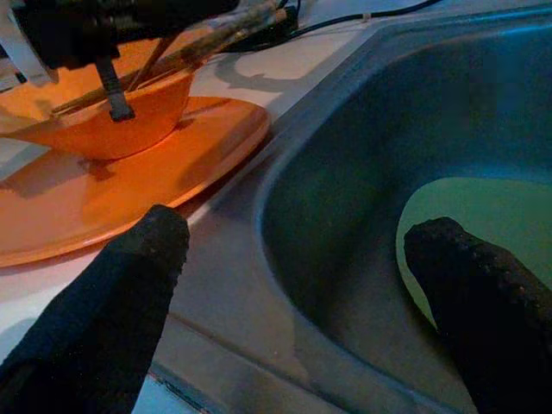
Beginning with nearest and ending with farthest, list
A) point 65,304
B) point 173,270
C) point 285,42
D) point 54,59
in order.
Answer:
point 65,304 → point 173,270 → point 54,59 → point 285,42

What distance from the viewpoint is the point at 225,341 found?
0.124 meters

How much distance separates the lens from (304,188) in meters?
0.244

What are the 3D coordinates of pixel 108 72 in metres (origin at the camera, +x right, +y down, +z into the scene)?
(-0.093, -0.070, 0.188)

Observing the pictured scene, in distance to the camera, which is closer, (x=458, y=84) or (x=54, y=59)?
(x=54, y=59)

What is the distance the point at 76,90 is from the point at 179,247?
0.309 metres

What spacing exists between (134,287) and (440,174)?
381 mm

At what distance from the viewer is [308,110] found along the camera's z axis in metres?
0.276

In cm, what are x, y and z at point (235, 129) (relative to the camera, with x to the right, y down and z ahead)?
(-3.2, -5.3, 26.3)

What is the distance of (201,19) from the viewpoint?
0.183 meters

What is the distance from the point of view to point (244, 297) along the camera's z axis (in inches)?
5.50

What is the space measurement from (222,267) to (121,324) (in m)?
0.092

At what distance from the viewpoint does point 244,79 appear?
39.8 centimetres

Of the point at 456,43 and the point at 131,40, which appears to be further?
the point at 456,43

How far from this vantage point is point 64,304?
0.062 meters

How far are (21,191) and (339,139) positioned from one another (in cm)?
26.2

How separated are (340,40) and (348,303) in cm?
30.6

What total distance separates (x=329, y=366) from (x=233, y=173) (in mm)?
139

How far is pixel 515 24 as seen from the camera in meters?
0.310

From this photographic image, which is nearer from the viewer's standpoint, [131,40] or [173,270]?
[173,270]

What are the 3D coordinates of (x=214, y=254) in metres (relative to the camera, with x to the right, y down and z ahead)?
(-0.030, 0.027, 0.165)

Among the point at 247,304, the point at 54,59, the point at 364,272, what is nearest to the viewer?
the point at 247,304

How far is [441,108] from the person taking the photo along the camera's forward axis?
1.140ft
